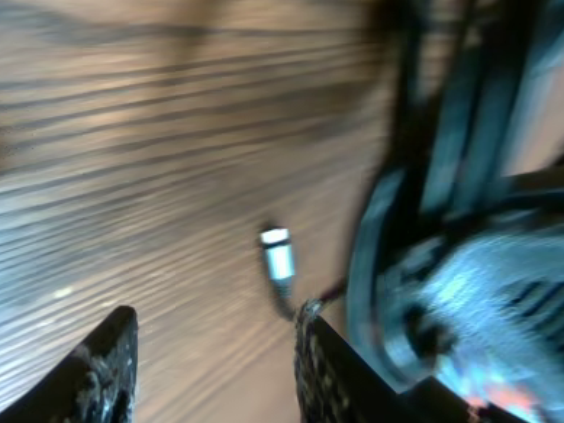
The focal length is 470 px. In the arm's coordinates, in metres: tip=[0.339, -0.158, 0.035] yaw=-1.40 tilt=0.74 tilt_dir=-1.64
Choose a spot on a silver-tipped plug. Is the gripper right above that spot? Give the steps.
Silver-tipped plug: at (276, 252)
Spot straight below the gripper: (99, 214)
Error right in the picture ~ 0.075 m
Error up in the picture ~ -0.066 m
Picture right, in the arm's axes = (cos(yaw), sin(yaw)) = (cos(-1.40), sin(-1.40)) = (0.170, -0.985)
Picture up, in the arm's axes = (-sin(yaw), cos(yaw)) = (0.985, 0.170)
Move = error right * picture right + error up * picture up = 0.075 * (0.170, -0.985) + (-0.066) * (0.985, 0.170) = (-0.052, -0.085) m
New position = tip + move = (0.339, -0.158) + (-0.052, -0.085) = (0.287, -0.243) m
Distance to move = sqrt((-0.052)**2 + (-0.085)**2) = 0.100 m
Lined up (within 0.02 m)? 0.100 >= 0.02, so no
